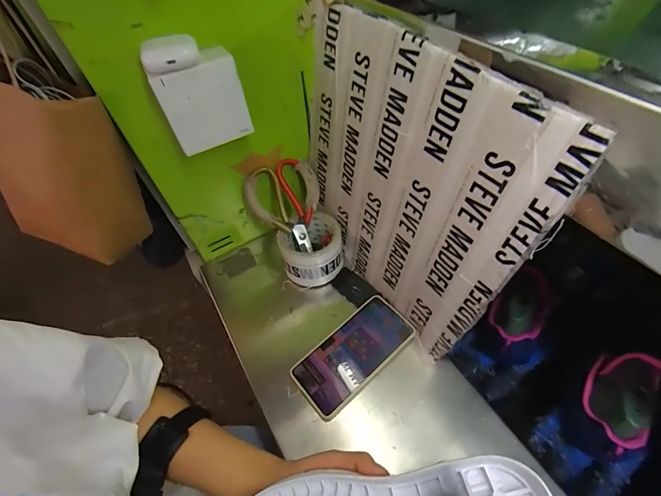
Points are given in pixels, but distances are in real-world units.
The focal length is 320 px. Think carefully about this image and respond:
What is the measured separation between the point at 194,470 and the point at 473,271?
1.086ft

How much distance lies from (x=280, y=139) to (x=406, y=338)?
1.108 ft

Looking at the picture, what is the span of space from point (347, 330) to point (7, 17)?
50.1cm

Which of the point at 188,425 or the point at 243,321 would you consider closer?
the point at 188,425

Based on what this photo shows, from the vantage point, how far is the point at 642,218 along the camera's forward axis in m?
0.498

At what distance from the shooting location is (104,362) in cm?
26.5

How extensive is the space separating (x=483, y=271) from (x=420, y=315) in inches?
5.55

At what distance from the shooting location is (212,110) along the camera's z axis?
34.8cm

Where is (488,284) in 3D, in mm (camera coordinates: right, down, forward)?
(150, 35, 303)

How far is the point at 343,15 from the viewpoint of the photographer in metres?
0.348

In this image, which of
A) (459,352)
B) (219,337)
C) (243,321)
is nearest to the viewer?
(459,352)

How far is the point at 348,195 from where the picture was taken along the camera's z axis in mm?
464

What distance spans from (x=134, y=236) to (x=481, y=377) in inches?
20.66

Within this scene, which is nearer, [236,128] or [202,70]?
[202,70]

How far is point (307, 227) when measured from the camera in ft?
1.743

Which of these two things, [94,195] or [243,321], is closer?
[94,195]

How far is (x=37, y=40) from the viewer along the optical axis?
12.77 inches

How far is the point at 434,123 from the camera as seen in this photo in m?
0.290

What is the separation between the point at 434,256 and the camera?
13.80 inches

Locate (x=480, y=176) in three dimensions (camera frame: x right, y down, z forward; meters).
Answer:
(0.126, -0.060, 0.269)

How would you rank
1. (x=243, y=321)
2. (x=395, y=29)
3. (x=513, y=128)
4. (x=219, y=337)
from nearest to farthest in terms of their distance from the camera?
(x=513, y=128)
(x=395, y=29)
(x=243, y=321)
(x=219, y=337)

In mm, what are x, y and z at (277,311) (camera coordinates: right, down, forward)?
(-129, 154, 778)

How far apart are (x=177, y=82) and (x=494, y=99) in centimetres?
28.7
